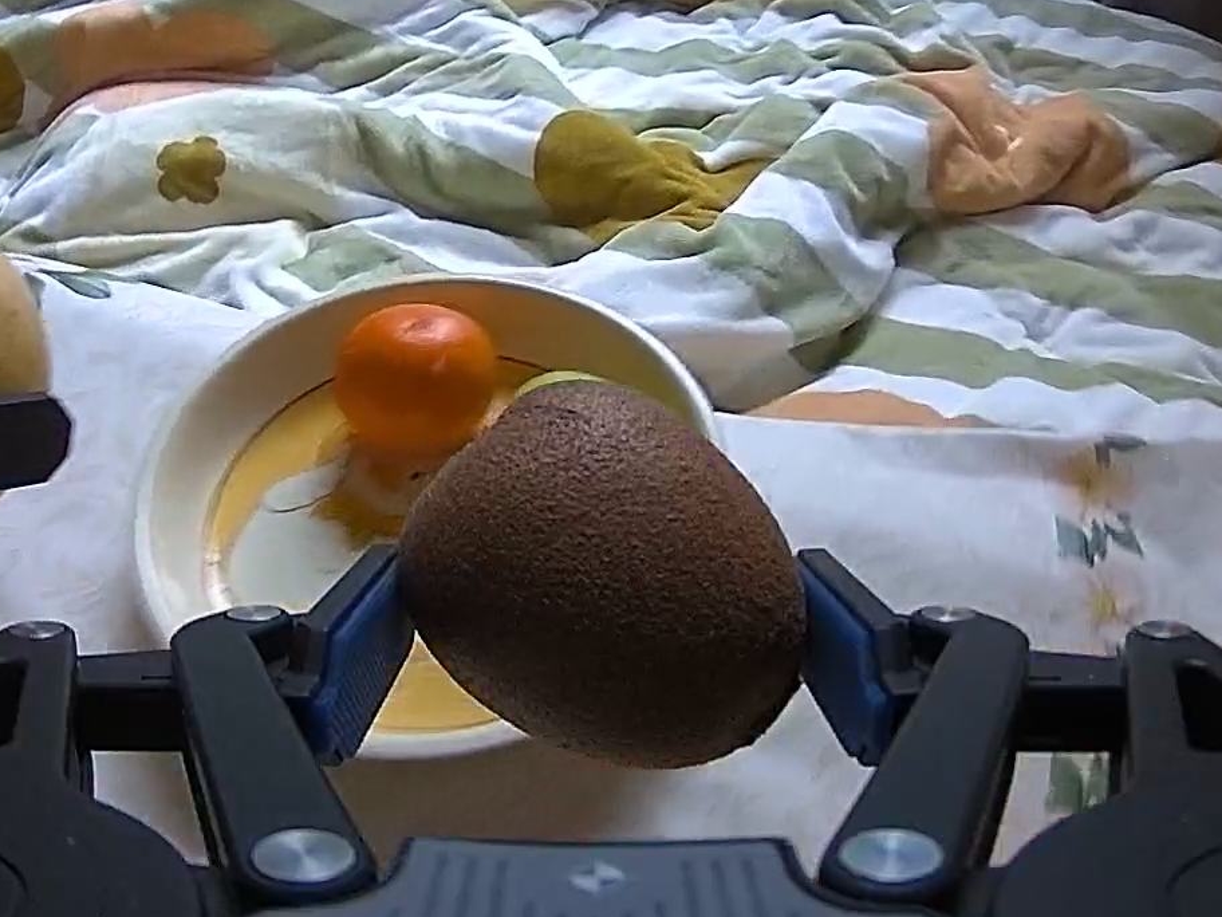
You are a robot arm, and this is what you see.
Turn the image upside down: which of the kiwi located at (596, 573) or the small orange fruit located at (418, 368) would now appear lower?
[A] the small orange fruit [B] the kiwi
A
Scanning the photo from top to bottom, do you reach the small orange fruit located at (418, 368) before the kiwi?
[A] yes [B] no
A
If the small orange fruit located at (418, 368) were perfectly sharp in this shot, would any blur on the kiwi come from it being behind the focus or in front of the focus?
[A] behind the focus [B] in front of the focus
B
Sorting items by how far they are from the camera, farthest first, does the kiwi come after the small orange fruit located at (418, 368)?
[A] yes [B] no
A
